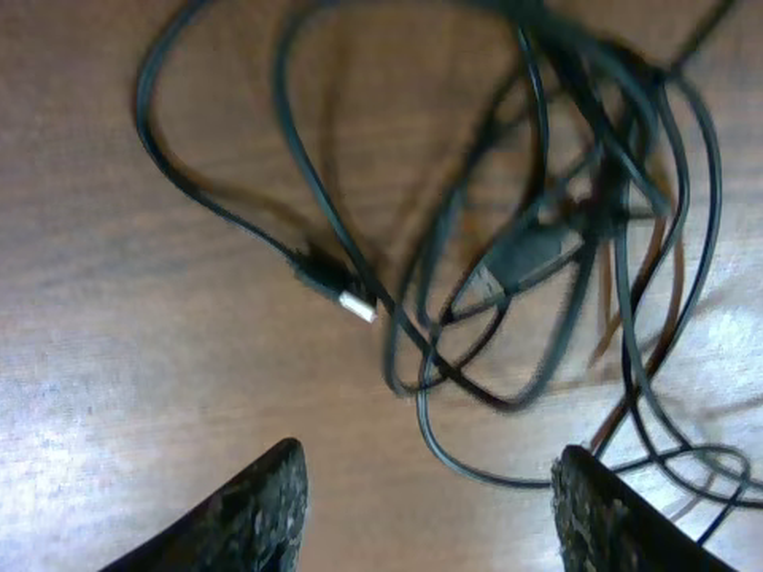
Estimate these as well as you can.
Does the small plug at pixel (350, 299) lie closer than 0.065m to the tips of the claw?

No.

